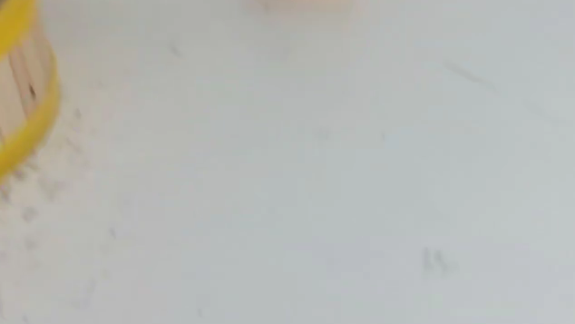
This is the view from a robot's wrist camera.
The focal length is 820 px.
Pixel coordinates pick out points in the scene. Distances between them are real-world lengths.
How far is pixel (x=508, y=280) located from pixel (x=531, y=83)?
15.7cm
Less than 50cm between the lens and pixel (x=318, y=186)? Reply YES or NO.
YES
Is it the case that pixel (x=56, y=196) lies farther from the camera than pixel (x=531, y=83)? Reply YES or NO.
NO
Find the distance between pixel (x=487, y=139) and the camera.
38.8cm
